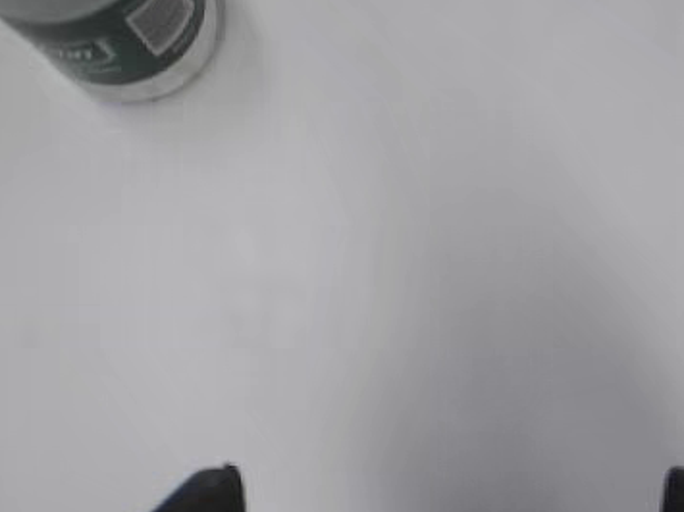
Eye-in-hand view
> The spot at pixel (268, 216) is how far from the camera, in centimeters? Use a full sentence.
Along the camera's viewing axis, the spot at pixel (268, 216) is 32.9 cm out.
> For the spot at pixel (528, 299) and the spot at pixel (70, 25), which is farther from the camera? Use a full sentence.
Comparing how far the spot at pixel (528, 299) and the spot at pixel (70, 25) are from the camera, the farther is the spot at pixel (528, 299).
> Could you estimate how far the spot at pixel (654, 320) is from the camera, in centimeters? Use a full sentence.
Seen from the camera, the spot at pixel (654, 320) lies at a depth of 31.3 cm.
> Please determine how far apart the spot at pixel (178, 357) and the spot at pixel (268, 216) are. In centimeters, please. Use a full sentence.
The distance of the spot at pixel (178, 357) from the spot at pixel (268, 216) is about 5.6 cm.
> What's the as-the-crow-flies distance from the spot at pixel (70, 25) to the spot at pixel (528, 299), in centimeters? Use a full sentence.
The distance separating the spot at pixel (70, 25) and the spot at pixel (528, 299) is roughly 16.4 cm.
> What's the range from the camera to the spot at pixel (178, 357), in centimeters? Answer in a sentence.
The camera's distance to the spot at pixel (178, 357) comes out to 32.5 cm.
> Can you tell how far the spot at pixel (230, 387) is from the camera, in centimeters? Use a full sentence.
The estimated depth of the spot at pixel (230, 387) from the camera is 32.2 cm.
